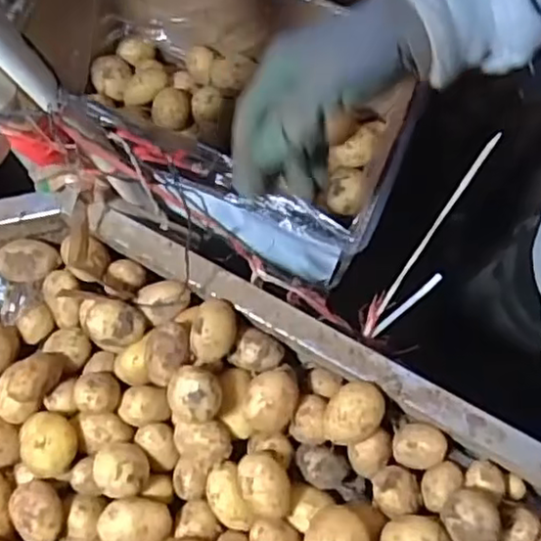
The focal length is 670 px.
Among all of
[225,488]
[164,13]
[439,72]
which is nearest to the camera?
[439,72]

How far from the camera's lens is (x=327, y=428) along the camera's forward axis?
0.530m

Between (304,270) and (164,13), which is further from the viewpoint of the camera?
(164,13)

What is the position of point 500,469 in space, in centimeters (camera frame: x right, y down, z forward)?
(18.3, 15.7, 54.4)

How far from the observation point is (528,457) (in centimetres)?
51.9

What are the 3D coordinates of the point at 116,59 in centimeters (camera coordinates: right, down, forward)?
(-20.2, -27.8, 86.2)

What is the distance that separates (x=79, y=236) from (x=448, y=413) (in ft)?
1.126

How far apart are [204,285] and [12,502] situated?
0.738 ft

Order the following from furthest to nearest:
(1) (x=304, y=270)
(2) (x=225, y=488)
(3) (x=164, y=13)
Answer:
(3) (x=164, y=13), (1) (x=304, y=270), (2) (x=225, y=488)

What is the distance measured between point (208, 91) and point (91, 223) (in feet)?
0.982

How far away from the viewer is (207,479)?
1.813 feet

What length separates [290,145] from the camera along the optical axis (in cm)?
41.4

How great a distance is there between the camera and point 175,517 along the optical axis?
555 mm

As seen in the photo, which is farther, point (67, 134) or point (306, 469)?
point (306, 469)

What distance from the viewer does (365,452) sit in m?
0.541

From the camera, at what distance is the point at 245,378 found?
1.877 feet

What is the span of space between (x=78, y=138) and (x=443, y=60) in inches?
9.92

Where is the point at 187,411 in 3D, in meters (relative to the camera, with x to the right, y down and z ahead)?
(-0.063, 0.106, 0.518)

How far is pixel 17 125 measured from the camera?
1.456 feet

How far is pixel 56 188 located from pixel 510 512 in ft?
1.546

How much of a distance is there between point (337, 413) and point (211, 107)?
17.75 inches

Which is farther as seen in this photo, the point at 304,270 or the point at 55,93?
the point at 304,270

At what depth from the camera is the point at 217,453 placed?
21.45 inches
